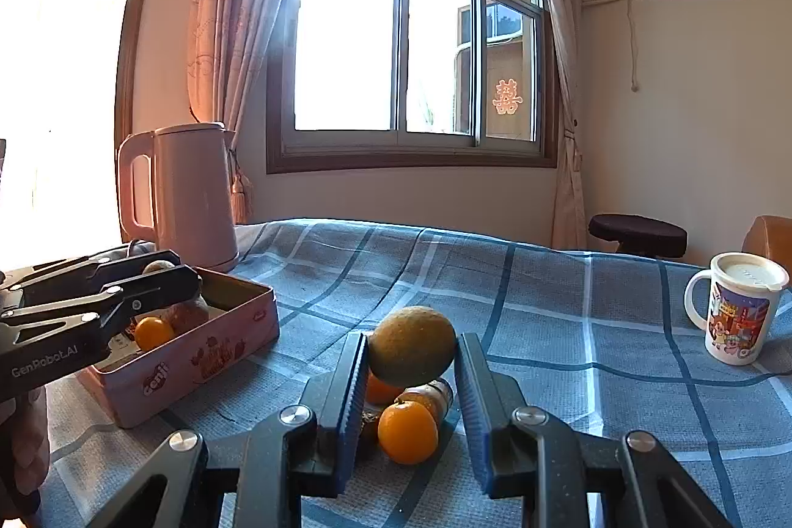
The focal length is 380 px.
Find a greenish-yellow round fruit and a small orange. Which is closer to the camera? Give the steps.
Greenish-yellow round fruit: at (412, 348), depth ≈ 10.9 cm
Small orange: at (405, 430), depth ≈ 19.8 cm
Comparison: 10.9 < 19.8
Answer: greenish-yellow round fruit
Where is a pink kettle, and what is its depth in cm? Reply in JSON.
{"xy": [188, 157], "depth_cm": 46.6}
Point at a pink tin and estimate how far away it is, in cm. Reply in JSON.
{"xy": [134, 384], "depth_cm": 20.0}
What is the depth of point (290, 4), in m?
1.137
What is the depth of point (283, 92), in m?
1.231
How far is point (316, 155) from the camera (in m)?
1.359
